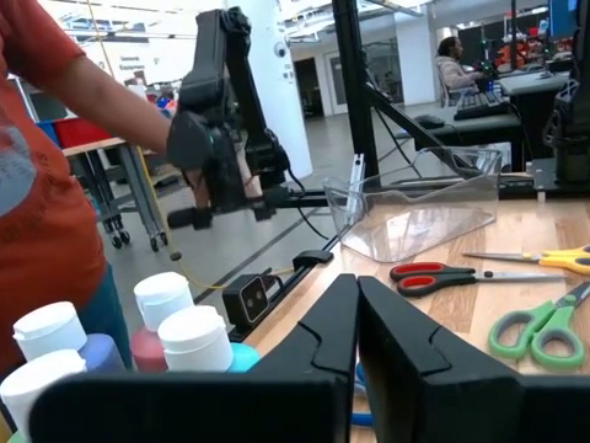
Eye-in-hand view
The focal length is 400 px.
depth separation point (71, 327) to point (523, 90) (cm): 85
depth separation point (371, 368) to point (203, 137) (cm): 40
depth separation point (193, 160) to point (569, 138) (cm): 13
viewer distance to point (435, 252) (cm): 56
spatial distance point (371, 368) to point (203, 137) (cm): 44
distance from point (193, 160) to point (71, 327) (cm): 31
